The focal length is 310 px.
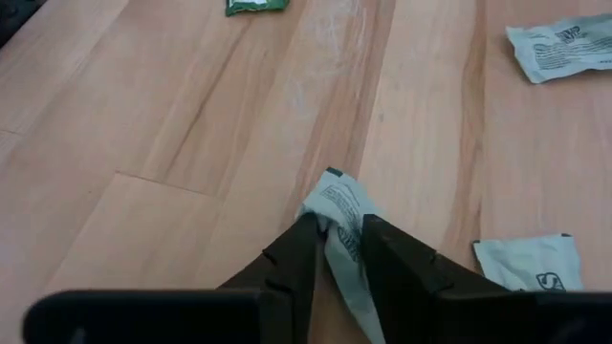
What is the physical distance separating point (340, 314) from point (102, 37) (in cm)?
14.5

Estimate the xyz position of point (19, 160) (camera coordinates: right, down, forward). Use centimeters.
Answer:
(-10.2, -0.5, 10.9)

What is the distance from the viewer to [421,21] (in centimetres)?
13.7

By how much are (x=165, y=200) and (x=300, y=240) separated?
2.03 inches

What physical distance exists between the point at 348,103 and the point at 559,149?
0.261ft

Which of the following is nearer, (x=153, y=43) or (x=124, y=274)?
(x=124, y=274)

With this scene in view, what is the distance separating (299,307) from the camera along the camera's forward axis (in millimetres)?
66

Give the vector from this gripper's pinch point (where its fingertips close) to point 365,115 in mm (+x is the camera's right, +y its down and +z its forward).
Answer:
(11, -41, 8)

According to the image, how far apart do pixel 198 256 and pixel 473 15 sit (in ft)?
0.50

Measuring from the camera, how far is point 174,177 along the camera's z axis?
10.7cm

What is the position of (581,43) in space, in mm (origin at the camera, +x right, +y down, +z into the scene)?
(116, -55, 129)

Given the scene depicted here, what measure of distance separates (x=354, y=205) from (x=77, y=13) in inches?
5.82

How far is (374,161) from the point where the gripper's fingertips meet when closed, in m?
0.03

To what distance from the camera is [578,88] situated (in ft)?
0.41

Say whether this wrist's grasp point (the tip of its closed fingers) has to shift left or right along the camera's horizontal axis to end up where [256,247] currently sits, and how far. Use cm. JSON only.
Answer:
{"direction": "left", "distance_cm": 2.7}

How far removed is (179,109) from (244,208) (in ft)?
0.16

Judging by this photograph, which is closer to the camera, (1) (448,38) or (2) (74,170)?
(2) (74,170)

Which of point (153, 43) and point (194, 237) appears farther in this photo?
point (153, 43)

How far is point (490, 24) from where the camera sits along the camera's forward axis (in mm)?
137

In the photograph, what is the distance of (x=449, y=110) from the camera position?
0.389 feet

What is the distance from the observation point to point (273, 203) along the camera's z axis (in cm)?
10.3

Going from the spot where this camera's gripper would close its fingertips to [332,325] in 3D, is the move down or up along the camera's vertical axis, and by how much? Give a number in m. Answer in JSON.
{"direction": "down", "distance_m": 0.024}

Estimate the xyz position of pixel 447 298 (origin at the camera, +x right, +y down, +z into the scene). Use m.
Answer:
(0.024, 0.021, 0.052)

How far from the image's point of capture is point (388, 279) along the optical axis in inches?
3.03

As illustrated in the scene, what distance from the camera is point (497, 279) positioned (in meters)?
0.09
